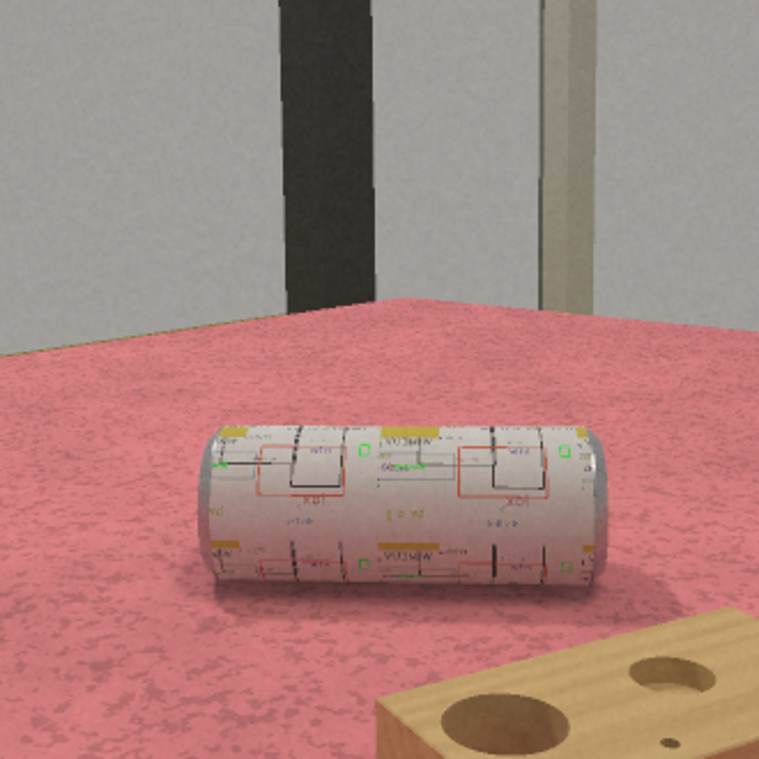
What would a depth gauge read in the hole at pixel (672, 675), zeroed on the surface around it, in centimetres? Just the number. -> 0.7
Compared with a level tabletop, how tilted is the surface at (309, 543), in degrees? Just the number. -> 77
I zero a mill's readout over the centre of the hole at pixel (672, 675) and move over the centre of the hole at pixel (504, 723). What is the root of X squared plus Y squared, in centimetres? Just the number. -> 5.0
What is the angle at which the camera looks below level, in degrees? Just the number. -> 11
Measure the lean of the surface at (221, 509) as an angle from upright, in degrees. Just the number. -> 12
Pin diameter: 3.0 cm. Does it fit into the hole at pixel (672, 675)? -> Nope.
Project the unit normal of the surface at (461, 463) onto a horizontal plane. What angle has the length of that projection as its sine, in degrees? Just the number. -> 43
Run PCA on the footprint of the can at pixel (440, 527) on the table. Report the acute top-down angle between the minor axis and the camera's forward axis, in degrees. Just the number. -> 4
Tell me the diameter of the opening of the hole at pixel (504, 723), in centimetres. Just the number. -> 2.9
